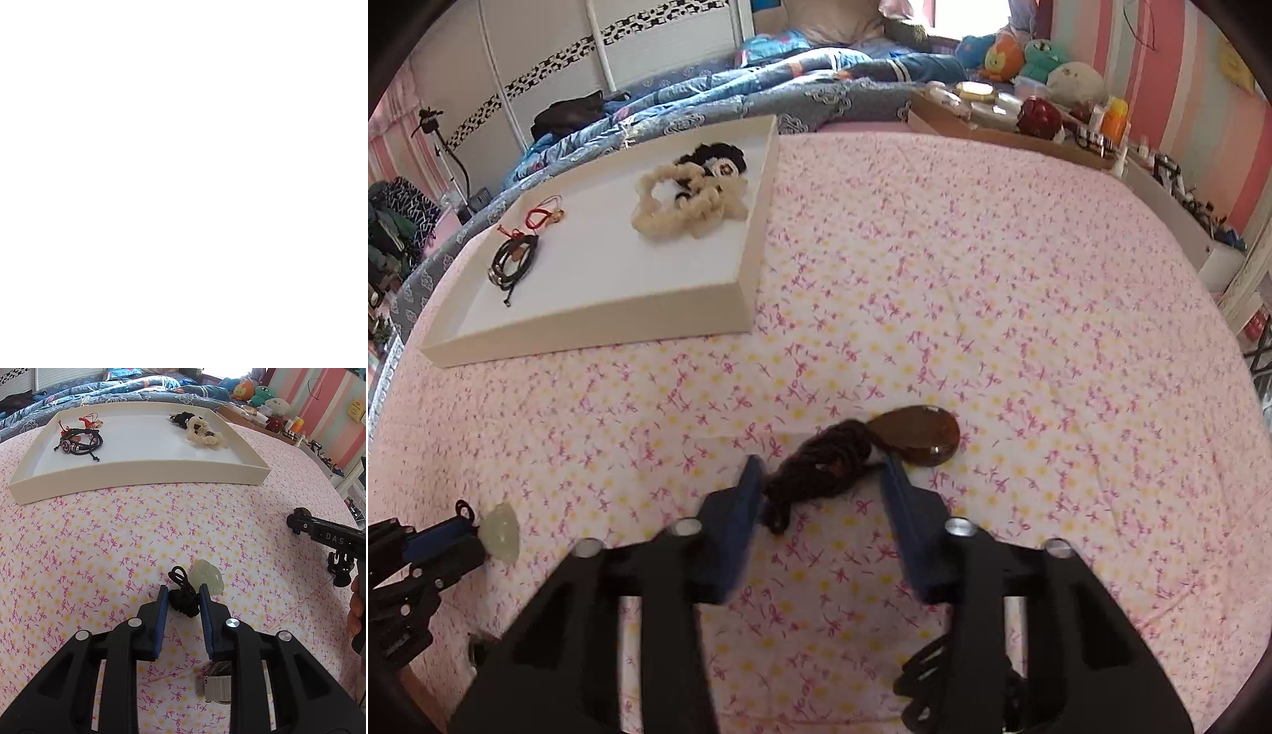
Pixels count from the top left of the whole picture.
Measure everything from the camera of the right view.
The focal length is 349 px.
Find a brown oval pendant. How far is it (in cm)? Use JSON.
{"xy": [919, 435], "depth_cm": 12.5}
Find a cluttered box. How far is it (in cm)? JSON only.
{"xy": [988, 122], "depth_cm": 35.2}
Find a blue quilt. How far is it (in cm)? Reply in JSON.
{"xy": [730, 90], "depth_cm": 87.0}
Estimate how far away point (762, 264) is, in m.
0.19
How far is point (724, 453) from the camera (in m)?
0.14
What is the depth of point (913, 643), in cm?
9.2
